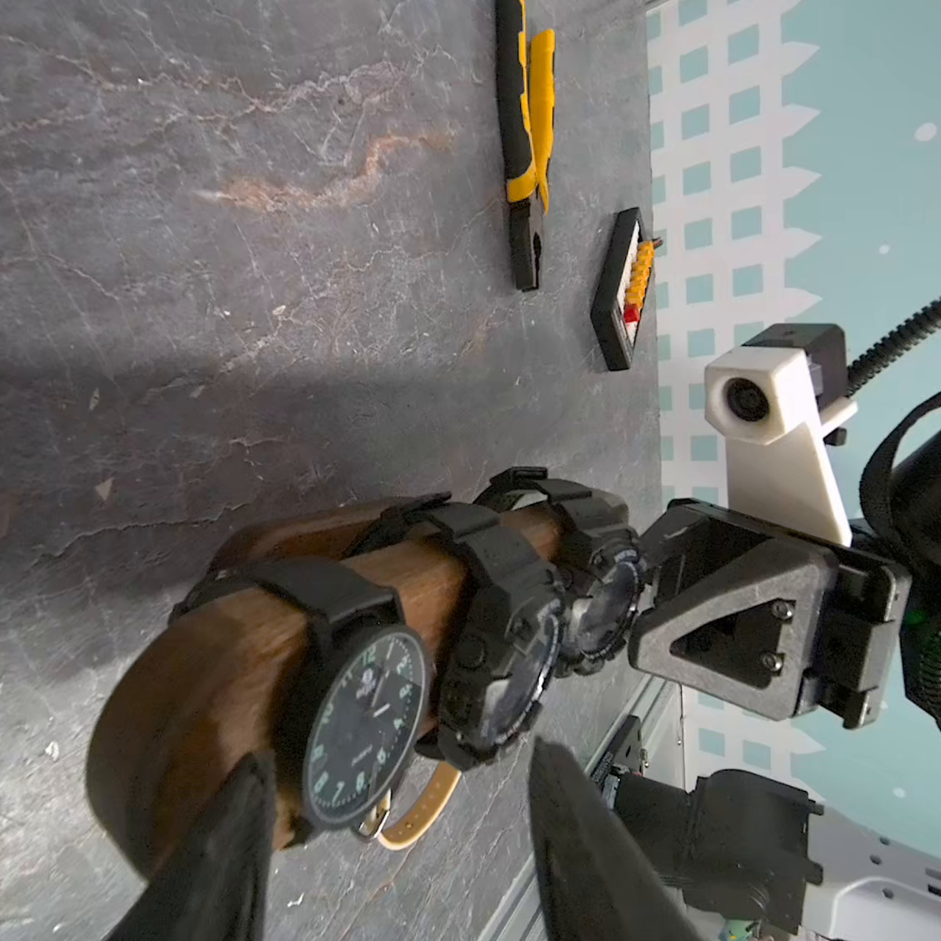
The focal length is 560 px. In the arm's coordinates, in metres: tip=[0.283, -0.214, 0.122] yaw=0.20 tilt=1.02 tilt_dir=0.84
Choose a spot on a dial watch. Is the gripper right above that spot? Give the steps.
Dial watch: pixel (364, 726)
Going straight down, the gripper lands at: (324, 754)
Offset right in the image: about 0.013 m
Offset up in the image: about 0.002 m
Image right, in the arm's axes = (cos(yaw), sin(yaw)) = (cos(0.20), sin(0.20)) = (0.980, 0.199)
Image up, in the arm's axes = (-sin(yaw), cos(yaw)) = (-0.199, 0.980)
Move = offset right * image right + offset up * image up = 0.013 * (0.980, 0.199) + 0.002 * (-0.199, 0.980) = (0.012, 0.005) m
New position = tip + move = (0.283, -0.214) + (0.012, 0.005) = (0.295, -0.209) m
Length of the move = sqrt(0.012^2 + 0.005^2) = 0.013 m
Lined up (within 0.02 m)? 0.013 < 0.02, so yes
